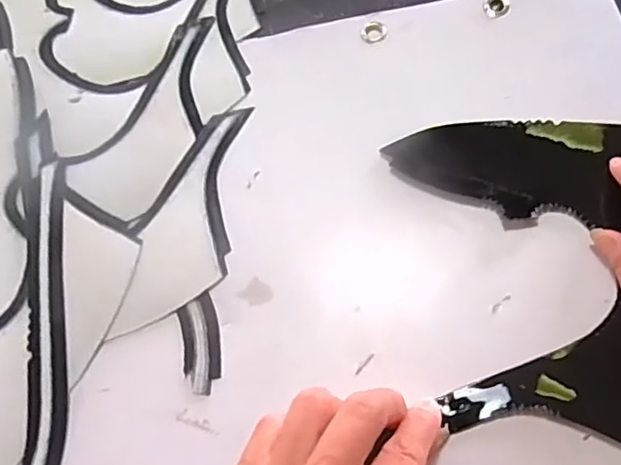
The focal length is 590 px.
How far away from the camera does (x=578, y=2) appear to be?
1.154 ft

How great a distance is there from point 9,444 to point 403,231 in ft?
0.700

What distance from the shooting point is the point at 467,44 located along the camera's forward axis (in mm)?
353

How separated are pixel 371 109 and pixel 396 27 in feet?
0.208

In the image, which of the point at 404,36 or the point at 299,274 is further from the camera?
the point at 404,36

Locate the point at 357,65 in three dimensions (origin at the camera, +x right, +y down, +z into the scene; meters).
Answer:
(0.033, -0.103, 0.364)

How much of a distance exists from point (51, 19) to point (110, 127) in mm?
96

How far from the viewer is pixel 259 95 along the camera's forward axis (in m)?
0.369

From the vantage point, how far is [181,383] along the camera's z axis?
1.009 ft

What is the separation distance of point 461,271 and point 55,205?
8.71 inches

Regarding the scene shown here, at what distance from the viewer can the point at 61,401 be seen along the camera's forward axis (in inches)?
12.35

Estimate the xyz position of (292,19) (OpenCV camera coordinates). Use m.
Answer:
(-0.008, -0.139, 0.390)

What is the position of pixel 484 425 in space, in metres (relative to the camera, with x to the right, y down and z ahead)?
(0.085, 0.092, 0.272)

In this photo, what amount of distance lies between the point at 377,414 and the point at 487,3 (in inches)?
10.56

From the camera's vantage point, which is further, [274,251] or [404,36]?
[404,36]

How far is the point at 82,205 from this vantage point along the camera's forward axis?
0.347 metres

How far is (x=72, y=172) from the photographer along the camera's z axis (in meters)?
0.358

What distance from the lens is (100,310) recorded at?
32.6cm

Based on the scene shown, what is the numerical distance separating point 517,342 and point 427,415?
0.060m

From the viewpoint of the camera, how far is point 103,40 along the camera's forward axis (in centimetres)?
39.7
